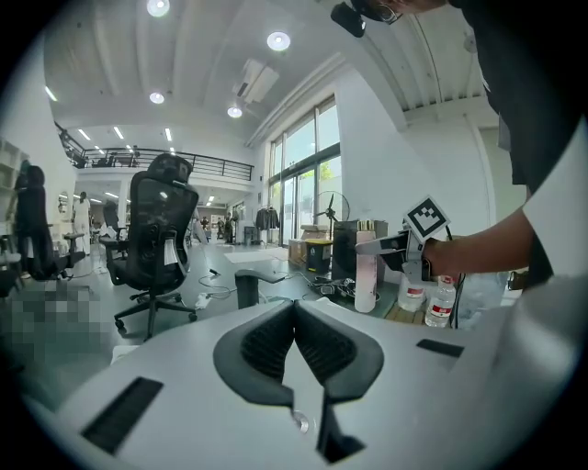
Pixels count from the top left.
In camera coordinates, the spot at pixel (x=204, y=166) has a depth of 5.092 m.
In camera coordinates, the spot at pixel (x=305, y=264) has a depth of 2.729 m.
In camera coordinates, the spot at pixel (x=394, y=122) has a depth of 1.594 m.
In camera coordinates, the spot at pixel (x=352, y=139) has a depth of 2.493 m.
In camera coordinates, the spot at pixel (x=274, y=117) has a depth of 4.369 m.
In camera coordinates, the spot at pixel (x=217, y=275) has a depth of 1.965 m.
